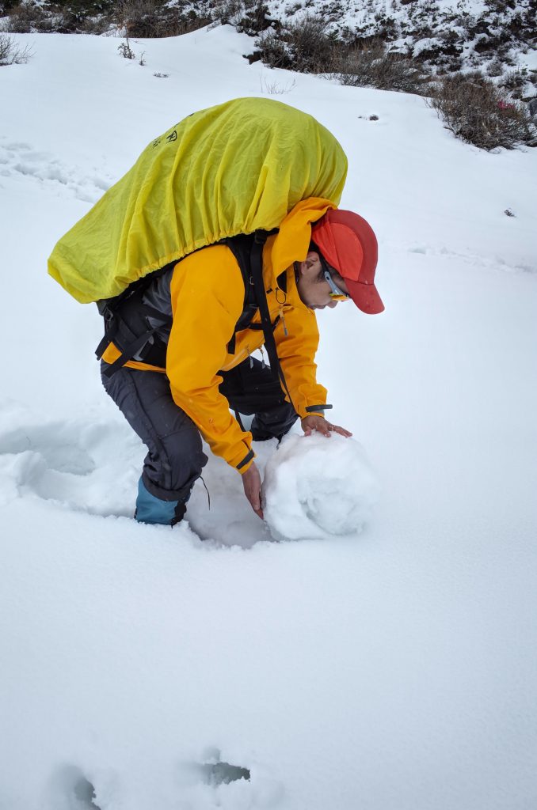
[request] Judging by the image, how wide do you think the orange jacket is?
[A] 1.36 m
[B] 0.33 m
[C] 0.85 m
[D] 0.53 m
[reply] [D] 0.53 m
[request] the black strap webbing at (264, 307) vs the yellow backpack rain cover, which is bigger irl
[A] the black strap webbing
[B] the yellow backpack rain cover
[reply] [B] the yellow backpack rain cover
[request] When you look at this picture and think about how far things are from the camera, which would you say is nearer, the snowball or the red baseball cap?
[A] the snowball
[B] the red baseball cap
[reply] [B] the red baseball cap
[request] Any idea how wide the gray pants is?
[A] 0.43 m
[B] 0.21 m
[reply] [A] 0.43 m
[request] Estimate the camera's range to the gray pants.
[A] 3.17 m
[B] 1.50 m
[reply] [B] 1.50 m
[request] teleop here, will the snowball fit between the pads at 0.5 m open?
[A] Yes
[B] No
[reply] [A] Yes
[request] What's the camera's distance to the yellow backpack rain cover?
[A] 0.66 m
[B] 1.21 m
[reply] [B] 1.21 m
